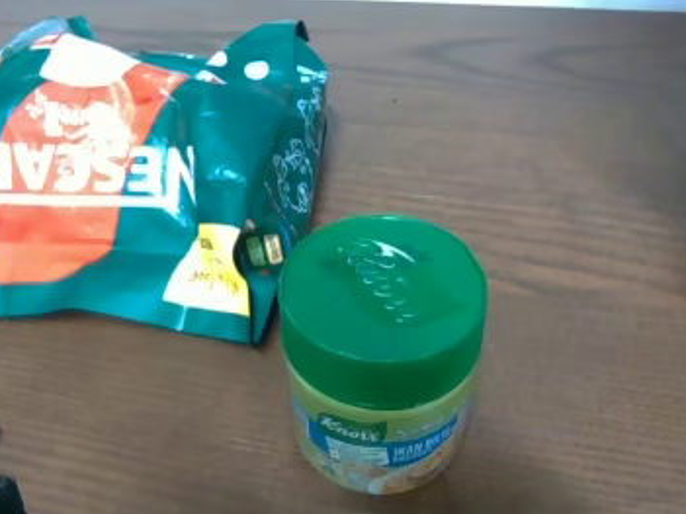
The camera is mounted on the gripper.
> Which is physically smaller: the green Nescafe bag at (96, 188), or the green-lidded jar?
the green-lidded jar
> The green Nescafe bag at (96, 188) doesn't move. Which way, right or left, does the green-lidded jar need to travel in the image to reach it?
left
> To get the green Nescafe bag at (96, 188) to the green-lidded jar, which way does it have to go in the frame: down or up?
down
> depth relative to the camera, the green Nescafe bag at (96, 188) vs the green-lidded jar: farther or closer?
farther
